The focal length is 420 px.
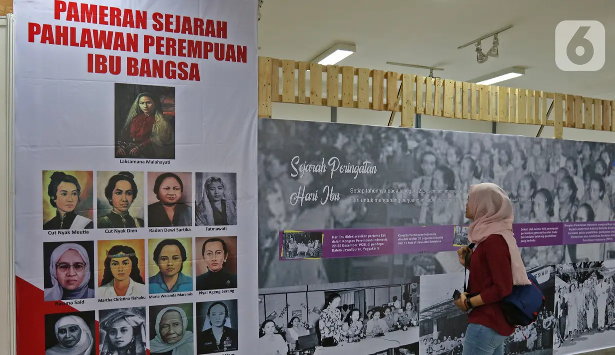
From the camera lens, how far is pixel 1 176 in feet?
8.40

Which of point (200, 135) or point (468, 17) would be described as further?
point (468, 17)

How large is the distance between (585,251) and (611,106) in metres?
1.57

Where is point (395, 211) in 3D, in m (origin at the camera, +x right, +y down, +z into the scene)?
(0.74, 0.28, 3.50)

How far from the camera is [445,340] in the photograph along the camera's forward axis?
3670mm

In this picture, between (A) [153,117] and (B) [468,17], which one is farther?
(B) [468,17]

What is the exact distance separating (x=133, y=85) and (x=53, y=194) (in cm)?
84

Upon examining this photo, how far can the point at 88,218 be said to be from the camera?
8.70 ft

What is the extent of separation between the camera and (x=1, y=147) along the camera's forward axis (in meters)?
2.56

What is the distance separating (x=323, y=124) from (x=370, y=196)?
27.5 inches

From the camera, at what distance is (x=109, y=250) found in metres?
2.70

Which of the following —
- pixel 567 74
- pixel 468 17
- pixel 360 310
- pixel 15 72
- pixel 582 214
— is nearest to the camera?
pixel 15 72

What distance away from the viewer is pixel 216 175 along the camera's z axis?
9.59ft

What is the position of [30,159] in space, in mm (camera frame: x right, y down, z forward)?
(-1685, -111, 2553)

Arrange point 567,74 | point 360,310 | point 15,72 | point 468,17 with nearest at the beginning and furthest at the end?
point 15,72 < point 360,310 < point 468,17 < point 567,74

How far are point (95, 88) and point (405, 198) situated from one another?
246 centimetres

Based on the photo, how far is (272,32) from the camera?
598 cm

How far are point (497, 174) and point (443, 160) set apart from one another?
2.01 ft

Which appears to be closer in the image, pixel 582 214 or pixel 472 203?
pixel 472 203

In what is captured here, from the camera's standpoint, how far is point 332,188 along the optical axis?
10.8 ft

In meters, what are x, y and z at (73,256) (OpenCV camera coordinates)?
(-1.47, 0.50, 2.63)

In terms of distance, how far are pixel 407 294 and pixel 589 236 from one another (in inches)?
88.7

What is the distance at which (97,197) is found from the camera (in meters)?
2.67
